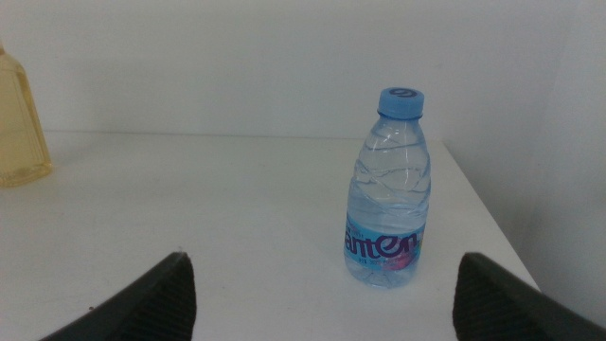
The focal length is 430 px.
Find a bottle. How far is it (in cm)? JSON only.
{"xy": [390, 184], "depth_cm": 32.7}
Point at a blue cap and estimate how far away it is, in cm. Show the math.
Location: (401, 100)
Opposite edges: (380, 101), (422, 106)
Size in the image = √((422 − 380)² + (106 − 101)²) = 42 px
Physical size ≈ 3.0 cm
Depth = focal length × physical size / size in the image = 430 × 3.0 / 42 = 30.7 cm
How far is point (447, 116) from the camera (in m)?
0.648
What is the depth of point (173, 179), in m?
0.528
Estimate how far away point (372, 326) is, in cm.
34.1
